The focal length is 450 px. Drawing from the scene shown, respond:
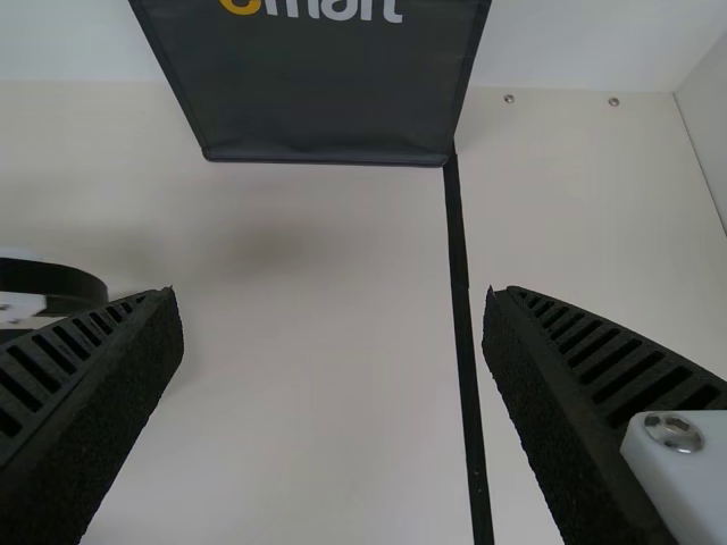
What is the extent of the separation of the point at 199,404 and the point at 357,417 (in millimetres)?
150

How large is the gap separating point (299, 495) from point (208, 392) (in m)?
0.13

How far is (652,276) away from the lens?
0.49 m

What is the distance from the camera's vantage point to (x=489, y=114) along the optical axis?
22.89 inches

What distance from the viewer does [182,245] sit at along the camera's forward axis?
48.9 cm

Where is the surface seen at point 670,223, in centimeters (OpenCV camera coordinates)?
(36.0, -5.7, 51.9)

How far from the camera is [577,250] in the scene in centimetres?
50.0

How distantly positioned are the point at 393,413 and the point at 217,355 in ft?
0.59

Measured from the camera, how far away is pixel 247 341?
447mm

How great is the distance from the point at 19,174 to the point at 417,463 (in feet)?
1.82

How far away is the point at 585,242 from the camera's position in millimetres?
505

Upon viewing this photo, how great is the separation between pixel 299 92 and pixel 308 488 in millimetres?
378

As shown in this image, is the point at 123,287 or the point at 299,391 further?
the point at 123,287

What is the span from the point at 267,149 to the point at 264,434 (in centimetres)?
31.6

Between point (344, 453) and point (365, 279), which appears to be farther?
point (365, 279)

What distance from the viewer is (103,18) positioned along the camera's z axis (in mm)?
514

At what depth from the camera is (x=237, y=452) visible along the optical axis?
1.322 feet

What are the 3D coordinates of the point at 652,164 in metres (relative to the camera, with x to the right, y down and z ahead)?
(0.362, -0.136, 0.555)

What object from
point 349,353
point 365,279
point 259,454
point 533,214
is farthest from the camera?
point 533,214

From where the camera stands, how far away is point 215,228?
0.50 m

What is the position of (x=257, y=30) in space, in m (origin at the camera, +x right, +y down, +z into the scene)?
(-0.094, -0.212, 0.388)

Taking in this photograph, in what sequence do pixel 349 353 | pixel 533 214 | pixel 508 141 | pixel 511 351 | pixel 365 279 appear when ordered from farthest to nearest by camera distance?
pixel 508 141, pixel 533 214, pixel 365 279, pixel 349 353, pixel 511 351
